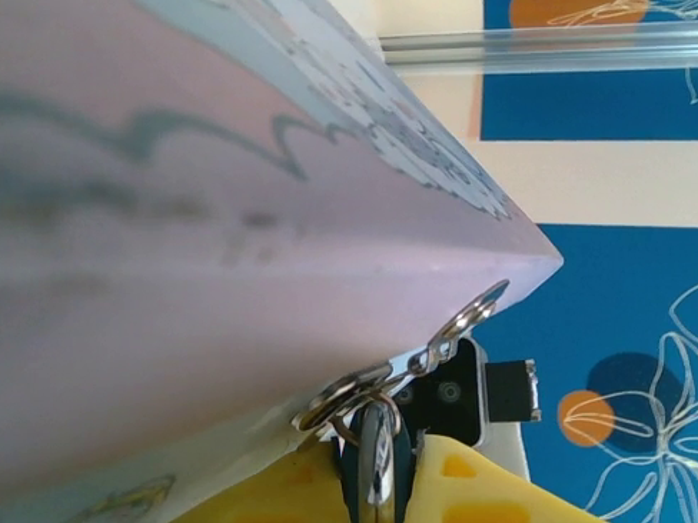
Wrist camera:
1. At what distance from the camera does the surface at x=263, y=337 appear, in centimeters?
Roughly 6.0cm from the viewpoint.
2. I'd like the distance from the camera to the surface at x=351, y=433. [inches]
Depth: 3.3in.
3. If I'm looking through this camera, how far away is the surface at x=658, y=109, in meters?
I'd say 0.692m.
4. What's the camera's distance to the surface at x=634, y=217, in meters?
I'd say 0.668m.
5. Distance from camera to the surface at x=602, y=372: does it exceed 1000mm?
No
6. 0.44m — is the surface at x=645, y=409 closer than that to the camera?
No
